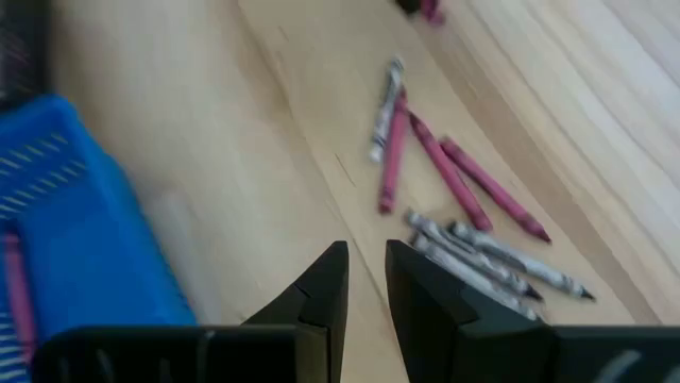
How much approach distance remains between the fingertips and the blue basket at (102,281) in cm?
approximately 7.9 centimeters
How far must the fingertips go to be at the grey crayon at (480,239) in cm?
approximately 12.1 centimeters
What lateral offset separates the silver-grey crayon at (380,131) from the gripper's fingertips in cm?
1.7 centimeters right
Is the red crayon at (504,200) left or right of the gripper, and by how much in cm?
9.3 centimeters right
Which way to the blue basket at (102,281) from the tool tip, left or right?
left
From the fingertips, how far forward (along the gripper axis) is the silver-grey crayon at (380,131) in cm?
approximately 13.2 centimeters
